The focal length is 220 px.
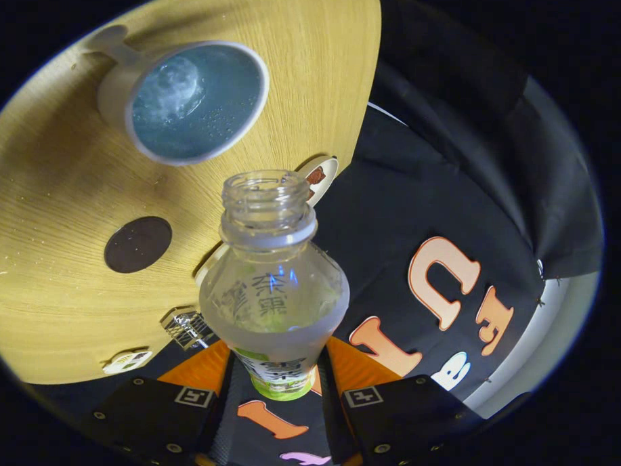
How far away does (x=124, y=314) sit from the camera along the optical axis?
0.276 meters

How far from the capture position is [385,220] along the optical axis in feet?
2.463

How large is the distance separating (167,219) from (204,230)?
101 millimetres

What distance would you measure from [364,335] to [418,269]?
1.031ft

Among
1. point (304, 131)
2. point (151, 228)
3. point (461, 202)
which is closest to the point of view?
point (151, 228)

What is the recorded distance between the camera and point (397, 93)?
68.1cm

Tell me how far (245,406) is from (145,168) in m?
0.818

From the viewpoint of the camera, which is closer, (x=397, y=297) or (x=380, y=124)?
(x=397, y=297)

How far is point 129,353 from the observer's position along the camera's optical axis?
13.96 inches

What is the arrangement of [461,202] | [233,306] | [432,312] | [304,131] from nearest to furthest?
[233,306]
[304,131]
[432,312]
[461,202]

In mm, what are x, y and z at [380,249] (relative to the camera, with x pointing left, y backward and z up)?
(-235, -712, -61)

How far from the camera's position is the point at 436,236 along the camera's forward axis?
748mm

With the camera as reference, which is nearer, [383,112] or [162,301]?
[162,301]

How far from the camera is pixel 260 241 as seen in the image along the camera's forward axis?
66 mm

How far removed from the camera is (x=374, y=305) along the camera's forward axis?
2.118 feet

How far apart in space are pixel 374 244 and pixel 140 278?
2.157 ft

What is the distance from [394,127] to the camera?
891mm

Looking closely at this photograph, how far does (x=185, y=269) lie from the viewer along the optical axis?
377mm

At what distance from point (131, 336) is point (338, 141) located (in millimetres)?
773

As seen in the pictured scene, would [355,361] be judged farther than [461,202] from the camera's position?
No

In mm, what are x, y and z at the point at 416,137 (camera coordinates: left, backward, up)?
(-520, -882, 518)

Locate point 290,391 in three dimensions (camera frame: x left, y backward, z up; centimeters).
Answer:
(1.0, -12.3, -13.3)

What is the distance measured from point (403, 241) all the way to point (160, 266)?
0.715m
